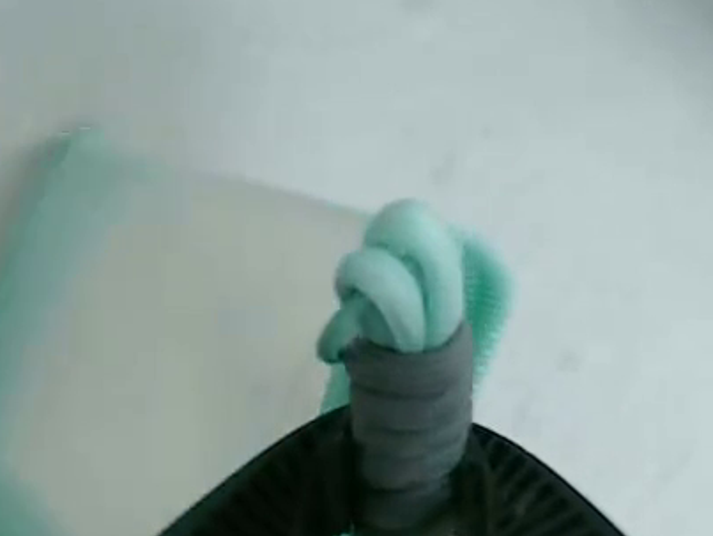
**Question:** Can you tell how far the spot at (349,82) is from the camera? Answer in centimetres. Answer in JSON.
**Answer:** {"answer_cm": 35.1}

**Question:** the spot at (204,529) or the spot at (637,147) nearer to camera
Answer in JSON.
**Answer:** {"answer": "spot at (204,529)"}

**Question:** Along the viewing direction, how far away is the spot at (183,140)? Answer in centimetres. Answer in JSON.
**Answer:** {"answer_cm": 33.4}

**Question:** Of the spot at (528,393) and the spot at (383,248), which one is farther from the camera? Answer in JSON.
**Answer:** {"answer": "spot at (528,393)"}

